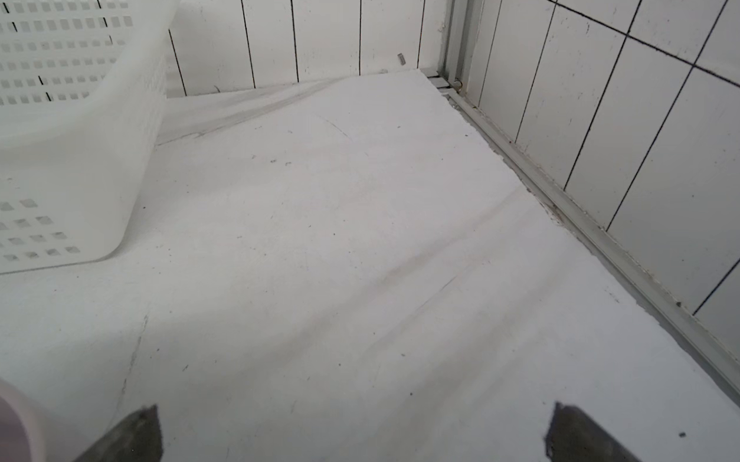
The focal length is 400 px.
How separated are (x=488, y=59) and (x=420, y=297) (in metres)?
0.38

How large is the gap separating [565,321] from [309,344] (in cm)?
17.5

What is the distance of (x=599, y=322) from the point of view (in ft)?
0.92

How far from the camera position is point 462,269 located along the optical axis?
0.987ft

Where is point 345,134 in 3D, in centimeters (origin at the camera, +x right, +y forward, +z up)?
(-2.9, 43.6, 10.1)

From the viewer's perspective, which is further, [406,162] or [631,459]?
[406,162]

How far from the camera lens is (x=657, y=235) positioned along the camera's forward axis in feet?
1.11

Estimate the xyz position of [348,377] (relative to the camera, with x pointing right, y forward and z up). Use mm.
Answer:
(-14, 239, -80)

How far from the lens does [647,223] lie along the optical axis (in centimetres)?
34.6

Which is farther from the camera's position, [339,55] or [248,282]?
[339,55]

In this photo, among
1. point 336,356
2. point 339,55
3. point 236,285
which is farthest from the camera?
point 339,55

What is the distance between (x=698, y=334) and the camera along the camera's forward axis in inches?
11.56

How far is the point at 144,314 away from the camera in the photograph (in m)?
0.26

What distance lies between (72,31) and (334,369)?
17.17 inches

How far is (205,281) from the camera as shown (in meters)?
0.28

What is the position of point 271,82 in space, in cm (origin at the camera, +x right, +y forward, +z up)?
(-13.8, 53.1, 19.1)

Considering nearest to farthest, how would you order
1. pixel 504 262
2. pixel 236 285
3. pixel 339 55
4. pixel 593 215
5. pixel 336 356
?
pixel 336 356
pixel 236 285
pixel 504 262
pixel 593 215
pixel 339 55

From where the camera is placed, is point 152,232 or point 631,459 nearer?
point 631,459

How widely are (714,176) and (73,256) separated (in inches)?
18.02

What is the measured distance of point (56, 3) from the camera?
0.39m

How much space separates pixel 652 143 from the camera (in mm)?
337

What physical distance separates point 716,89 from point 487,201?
0.575 ft

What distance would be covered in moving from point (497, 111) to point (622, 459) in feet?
1.60
